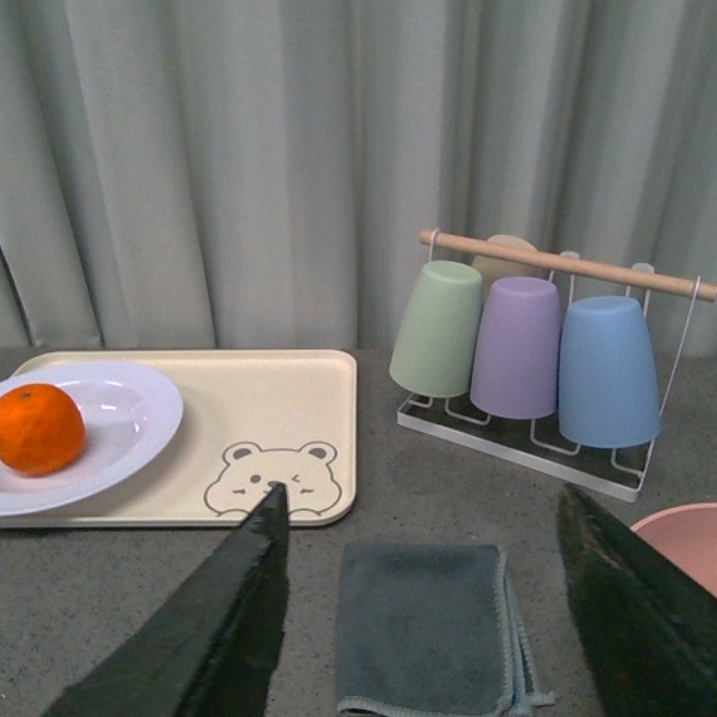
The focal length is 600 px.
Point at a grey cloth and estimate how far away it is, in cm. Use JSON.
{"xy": [430, 638], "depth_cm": 38.2}
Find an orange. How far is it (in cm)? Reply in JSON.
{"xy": [36, 424], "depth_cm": 49.9}
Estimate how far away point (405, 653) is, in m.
0.373
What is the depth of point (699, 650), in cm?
6.7
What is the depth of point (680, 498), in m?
0.505
